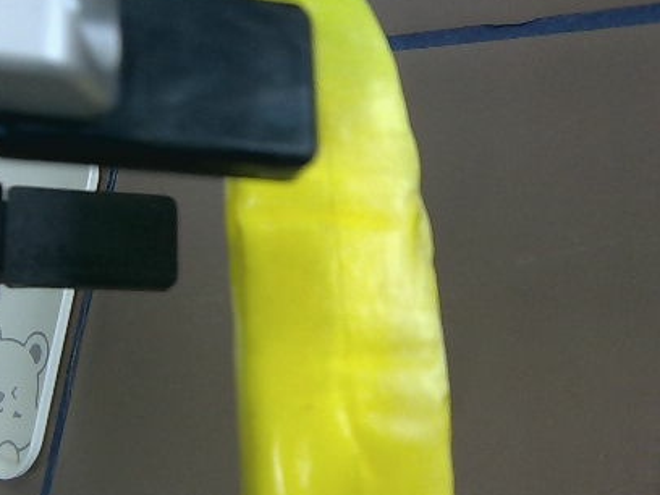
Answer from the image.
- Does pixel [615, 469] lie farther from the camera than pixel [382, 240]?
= yes
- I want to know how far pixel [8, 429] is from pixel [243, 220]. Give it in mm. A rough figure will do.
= 525
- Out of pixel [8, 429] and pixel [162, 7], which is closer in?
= pixel [162, 7]
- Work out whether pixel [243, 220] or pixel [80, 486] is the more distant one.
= pixel [80, 486]
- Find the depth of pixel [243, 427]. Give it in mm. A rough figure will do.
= 119
